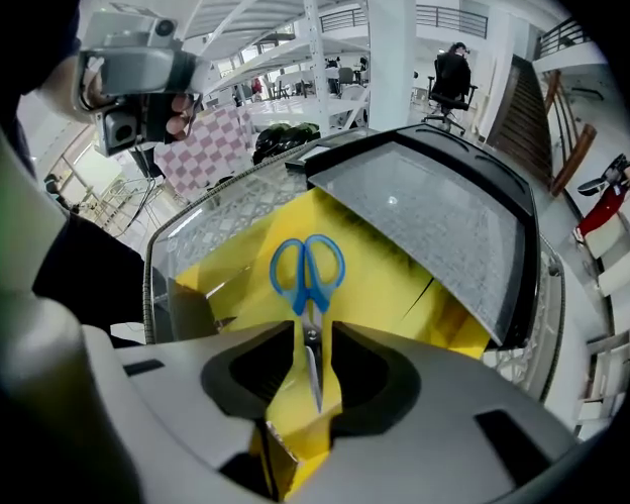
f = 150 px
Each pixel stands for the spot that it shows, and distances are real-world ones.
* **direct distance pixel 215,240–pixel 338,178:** 8 inches
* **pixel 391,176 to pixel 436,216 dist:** 2 inches
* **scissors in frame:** Yep
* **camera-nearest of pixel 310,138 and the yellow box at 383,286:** The yellow box at 383,286
